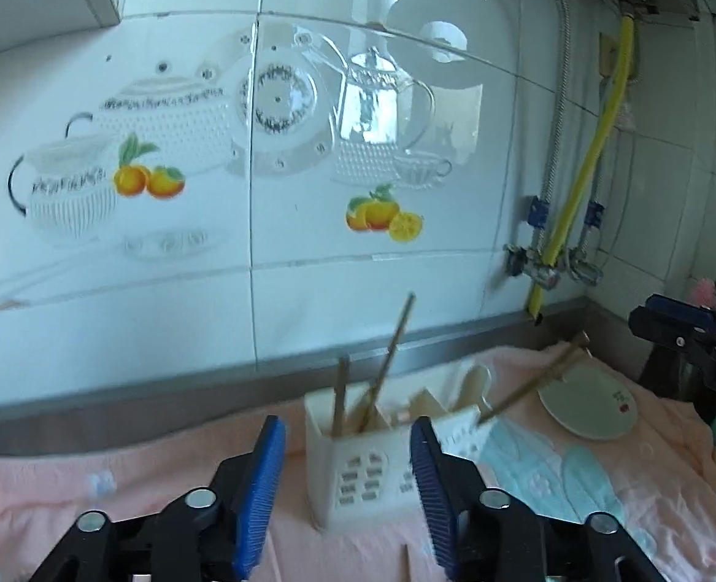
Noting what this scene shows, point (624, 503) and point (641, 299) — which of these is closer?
point (624, 503)

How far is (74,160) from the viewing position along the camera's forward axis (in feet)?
0.790

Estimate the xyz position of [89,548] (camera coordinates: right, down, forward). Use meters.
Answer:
(-0.055, 0.051, 0.048)

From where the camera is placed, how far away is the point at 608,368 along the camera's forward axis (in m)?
0.575

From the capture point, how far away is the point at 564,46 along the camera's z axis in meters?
0.355

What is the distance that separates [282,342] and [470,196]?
28.9 cm

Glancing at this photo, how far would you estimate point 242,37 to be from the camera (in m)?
0.268

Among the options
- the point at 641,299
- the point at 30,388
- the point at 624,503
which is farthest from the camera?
the point at 641,299

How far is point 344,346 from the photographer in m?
0.448

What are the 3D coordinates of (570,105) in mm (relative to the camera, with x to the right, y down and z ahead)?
(330, -299, 473)

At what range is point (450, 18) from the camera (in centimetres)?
34.2

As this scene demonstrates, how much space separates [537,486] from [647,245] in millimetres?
485

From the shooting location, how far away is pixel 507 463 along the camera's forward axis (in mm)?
426

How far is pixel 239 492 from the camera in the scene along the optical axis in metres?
0.077

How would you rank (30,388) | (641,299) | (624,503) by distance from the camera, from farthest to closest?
(641,299), (624,503), (30,388)

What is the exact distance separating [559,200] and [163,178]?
549 millimetres

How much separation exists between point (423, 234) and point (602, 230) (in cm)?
45.6

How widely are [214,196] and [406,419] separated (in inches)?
11.29

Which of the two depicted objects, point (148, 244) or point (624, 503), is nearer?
point (148, 244)

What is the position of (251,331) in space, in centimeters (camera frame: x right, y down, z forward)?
(-11.2, 4.2, 38.8)

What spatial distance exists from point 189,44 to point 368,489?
426mm

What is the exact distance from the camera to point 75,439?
298 mm

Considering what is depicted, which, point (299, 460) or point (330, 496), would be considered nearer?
point (330, 496)
